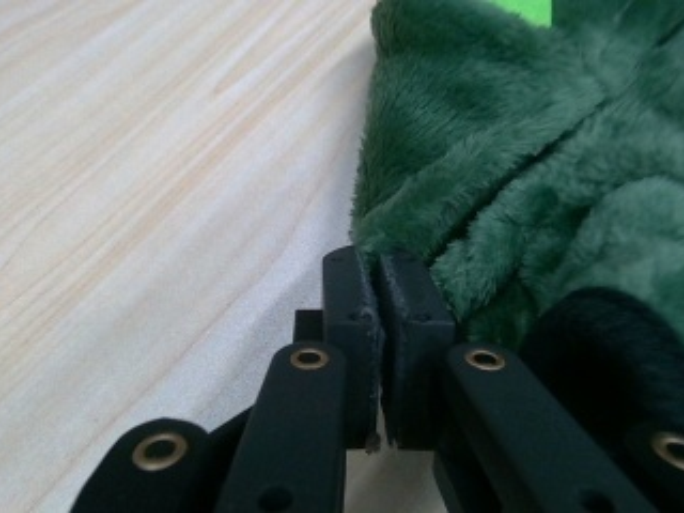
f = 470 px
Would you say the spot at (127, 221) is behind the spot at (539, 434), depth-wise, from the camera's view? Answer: Yes.
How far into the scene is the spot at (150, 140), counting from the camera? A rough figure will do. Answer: 15 cm.
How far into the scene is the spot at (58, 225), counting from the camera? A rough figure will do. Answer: 14 cm.
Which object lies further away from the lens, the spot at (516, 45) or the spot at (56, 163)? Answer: The spot at (56, 163).
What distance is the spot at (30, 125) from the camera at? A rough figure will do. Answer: 16 cm.
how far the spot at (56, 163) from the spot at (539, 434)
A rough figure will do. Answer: 16 cm.
